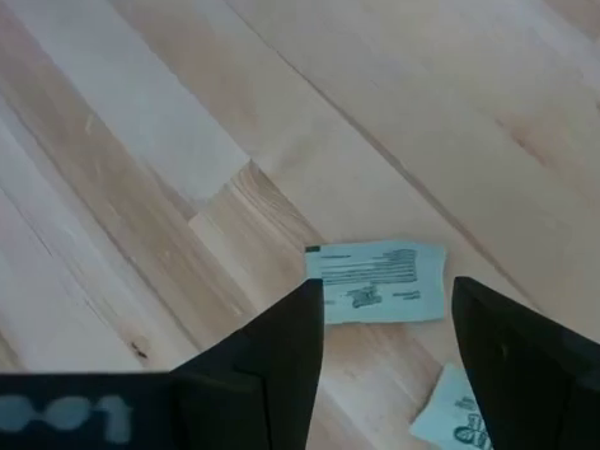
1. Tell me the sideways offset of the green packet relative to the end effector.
Left 0.2 cm
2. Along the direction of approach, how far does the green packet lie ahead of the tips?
5.8 cm
